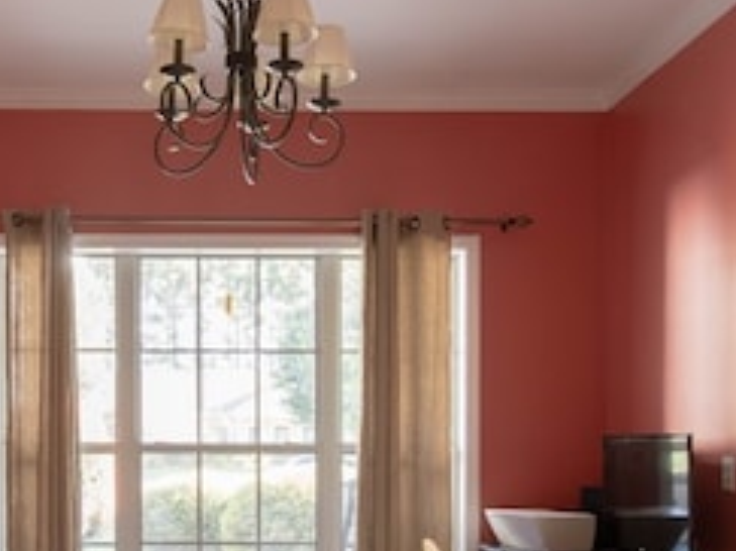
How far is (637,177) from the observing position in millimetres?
4385

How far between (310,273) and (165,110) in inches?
86.6

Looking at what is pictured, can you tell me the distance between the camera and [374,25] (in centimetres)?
385

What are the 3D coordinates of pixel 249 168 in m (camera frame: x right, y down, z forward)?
(-0.33, -0.29, 2.64)

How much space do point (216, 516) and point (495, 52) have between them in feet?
8.01

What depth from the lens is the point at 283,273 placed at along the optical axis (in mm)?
4589

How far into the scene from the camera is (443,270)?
4421 mm

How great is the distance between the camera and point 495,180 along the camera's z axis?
4645 millimetres

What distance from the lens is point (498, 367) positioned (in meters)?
4.52

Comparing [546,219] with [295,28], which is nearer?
[295,28]

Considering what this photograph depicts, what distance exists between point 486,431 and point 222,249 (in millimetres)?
1514

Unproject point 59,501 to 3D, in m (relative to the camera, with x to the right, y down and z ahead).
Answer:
(-1.38, 1.01, 4.00)

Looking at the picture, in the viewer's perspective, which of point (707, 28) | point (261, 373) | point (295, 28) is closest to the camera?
point (295, 28)

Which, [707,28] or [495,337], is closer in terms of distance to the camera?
[707,28]

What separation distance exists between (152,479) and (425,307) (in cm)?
154

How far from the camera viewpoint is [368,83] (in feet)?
14.6

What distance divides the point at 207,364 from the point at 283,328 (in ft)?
1.34

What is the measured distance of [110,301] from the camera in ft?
14.7

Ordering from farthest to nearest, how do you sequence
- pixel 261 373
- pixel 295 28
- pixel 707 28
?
pixel 261 373 → pixel 707 28 → pixel 295 28

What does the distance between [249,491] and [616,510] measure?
1687mm

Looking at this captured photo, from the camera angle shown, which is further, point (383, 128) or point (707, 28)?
point (383, 128)

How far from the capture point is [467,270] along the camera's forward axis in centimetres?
459

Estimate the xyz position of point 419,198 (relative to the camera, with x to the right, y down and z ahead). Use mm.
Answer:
(225, -345, 4570)
